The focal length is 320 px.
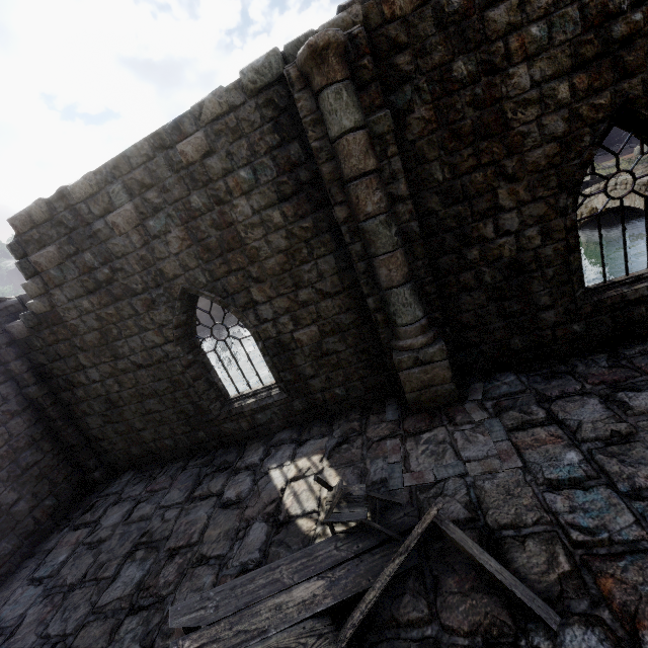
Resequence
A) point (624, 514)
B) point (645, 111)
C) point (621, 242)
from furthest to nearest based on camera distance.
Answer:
point (621, 242) → point (645, 111) → point (624, 514)

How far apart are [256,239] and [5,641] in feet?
27.6

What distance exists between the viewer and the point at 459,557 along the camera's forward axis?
4066 mm

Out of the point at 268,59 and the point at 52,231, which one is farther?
the point at 52,231

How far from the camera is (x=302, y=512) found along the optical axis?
18.6 feet

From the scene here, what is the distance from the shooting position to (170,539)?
6.41 meters

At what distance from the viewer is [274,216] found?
6.22 m

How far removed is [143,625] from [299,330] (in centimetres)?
546

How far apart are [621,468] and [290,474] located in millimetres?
5339

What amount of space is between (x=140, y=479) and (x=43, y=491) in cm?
219

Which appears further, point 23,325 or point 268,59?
point 23,325

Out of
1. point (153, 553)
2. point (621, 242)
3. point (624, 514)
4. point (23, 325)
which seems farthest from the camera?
point (621, 242)

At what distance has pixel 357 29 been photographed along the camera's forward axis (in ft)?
15.4

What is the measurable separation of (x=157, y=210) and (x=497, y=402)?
24.8 feet

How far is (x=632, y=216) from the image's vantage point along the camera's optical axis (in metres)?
22.7

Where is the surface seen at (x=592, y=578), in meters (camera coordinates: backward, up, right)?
(-3.40, -2.67, 2.82)

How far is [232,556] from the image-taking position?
17.9 feet

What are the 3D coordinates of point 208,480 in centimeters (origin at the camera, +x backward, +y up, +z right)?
(-764, -369, -273)

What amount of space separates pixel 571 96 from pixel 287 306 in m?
5.92

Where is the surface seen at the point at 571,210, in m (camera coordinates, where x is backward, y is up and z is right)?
(-5.61, 1.97, 4.29)

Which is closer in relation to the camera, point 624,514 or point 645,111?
point 624,514

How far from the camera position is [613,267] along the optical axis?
66.4ft

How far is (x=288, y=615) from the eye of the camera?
3.79 meters
